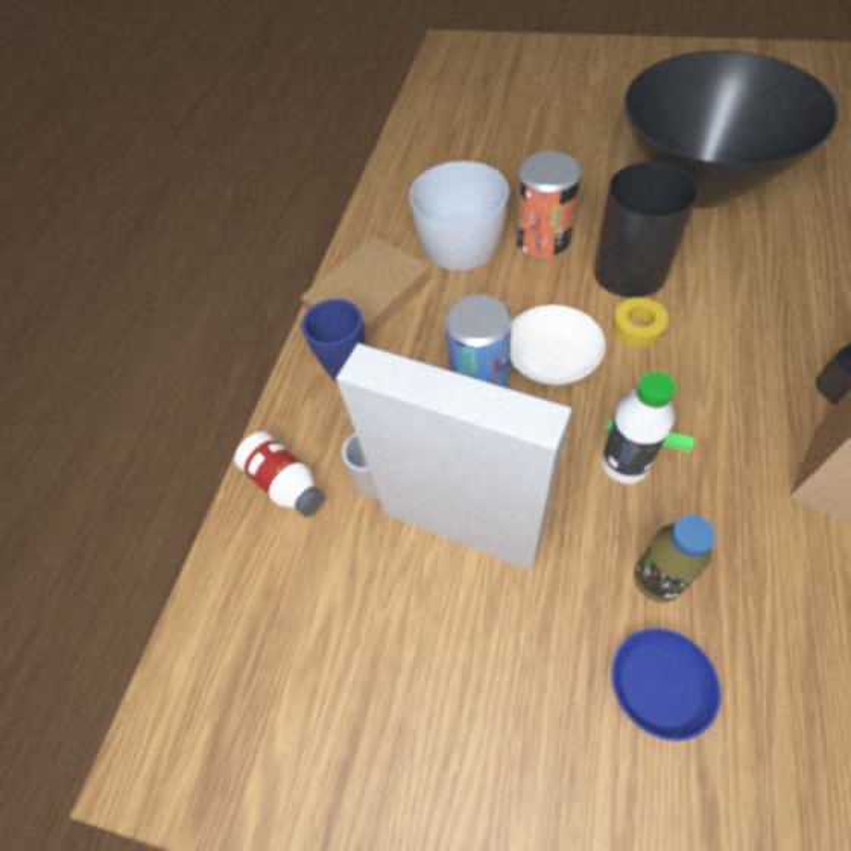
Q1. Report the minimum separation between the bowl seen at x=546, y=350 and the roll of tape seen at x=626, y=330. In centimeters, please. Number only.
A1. 3

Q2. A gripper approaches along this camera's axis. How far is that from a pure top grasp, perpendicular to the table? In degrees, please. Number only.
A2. 32

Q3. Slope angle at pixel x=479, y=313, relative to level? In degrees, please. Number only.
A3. 0

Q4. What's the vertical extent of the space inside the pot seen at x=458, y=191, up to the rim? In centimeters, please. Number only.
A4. 7

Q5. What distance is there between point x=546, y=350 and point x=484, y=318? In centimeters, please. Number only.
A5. 15

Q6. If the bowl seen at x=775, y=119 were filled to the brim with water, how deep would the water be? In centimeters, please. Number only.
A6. 12

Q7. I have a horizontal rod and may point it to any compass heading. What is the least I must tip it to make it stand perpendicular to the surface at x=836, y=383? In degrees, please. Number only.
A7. 0

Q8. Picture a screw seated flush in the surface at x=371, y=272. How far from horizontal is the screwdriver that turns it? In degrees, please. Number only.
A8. 90

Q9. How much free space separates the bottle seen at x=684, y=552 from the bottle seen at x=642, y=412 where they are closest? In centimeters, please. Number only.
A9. 8

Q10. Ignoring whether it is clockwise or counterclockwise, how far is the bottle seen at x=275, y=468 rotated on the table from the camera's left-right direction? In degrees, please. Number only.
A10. 43

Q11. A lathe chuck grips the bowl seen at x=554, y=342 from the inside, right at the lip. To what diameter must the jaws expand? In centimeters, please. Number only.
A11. 11

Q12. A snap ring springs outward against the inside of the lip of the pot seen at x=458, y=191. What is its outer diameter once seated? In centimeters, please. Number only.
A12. 12

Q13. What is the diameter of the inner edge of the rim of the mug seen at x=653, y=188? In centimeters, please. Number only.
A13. 9

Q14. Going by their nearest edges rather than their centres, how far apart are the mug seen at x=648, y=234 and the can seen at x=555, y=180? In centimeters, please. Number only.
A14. 4

